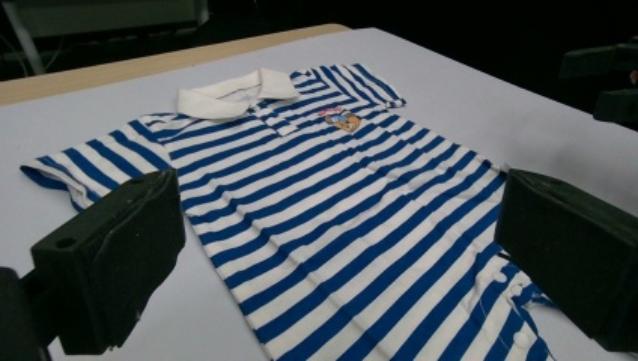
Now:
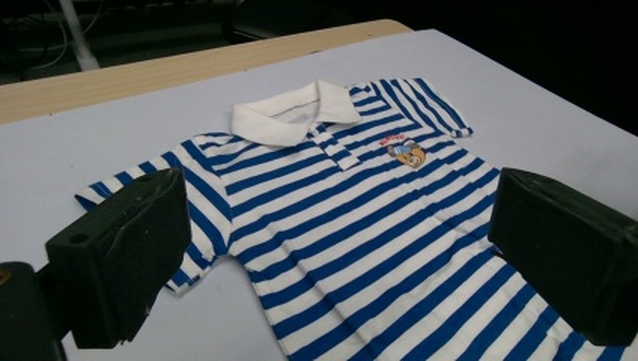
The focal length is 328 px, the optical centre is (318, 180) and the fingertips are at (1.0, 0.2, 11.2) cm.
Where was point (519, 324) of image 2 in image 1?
[443, 243]
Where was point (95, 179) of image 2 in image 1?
[42, 153]
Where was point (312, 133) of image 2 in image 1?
[253, 108]
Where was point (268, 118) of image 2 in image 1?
[212, 98]
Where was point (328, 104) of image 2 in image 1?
[270, 85]
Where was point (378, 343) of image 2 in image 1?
[310, 264]
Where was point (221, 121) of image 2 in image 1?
[169, 104]
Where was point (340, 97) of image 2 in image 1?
[281, 79]
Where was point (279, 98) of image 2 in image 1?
[223, 83]
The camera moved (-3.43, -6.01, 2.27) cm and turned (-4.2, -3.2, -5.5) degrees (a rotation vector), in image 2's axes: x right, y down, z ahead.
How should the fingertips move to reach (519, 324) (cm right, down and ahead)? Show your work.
Match in image 1: (443, 243)
Lens distortion: small
With the camera's turn undone = (443, 243) rotated by (4.2, 3.2, 5.5) degrees = (457, 232)
Disparity in y = 232 − 324 = -92 px
Pixels from centre = 232 − 180 = 52 px
Depth = (focal length × move down − pixels from centre × move ahead) / disparity = (328 × (-6.01) − 52 × 2.27) / (-92) = (-1971.28 − 118.04) / (-92) = -2089.32 / (-92) = 22.7 cm
Right of the camera ≈ 14.1 cm
Down from the camera ≈ 10.1 cm
Offset = (right, down, depth) − fingertips = (14.1, 10.1, 22.7) − (1.0, 0.2, 11.2) = (13.1, 9.9, 11.5) cm
Between the fingers? no
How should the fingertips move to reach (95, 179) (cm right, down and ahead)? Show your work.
Match in image 1: (42, 153)
Lens distortion: small
With the camera's turn undone = (42, 153) rotated by (4.2, 3.2, 5.5) degrees = (74, 106)
Disparity in y = 106 − 179 = -73 px
Pixels from centre = 106 − 180 = -74 px
Depth = (focal length × move down − pixels from centre × move ahead) / disparity = (328 × (-6.01) − (-74) × 2.27) / (-73) = (-1971.28 − (-167.98)) / (-73) = -1803.3 / (-73) = 24.7 cm
Right of the camera ≈ -17.0 cm
Down from the camera ≈ -0.1 cm
Offset = (right, down, depth) − fingertips = (-17.0, -0.1, 24.7) − (1.0, 0.2, 11.2) = (-18.0, -0.3, 13.5) cm
Between the fingers? no
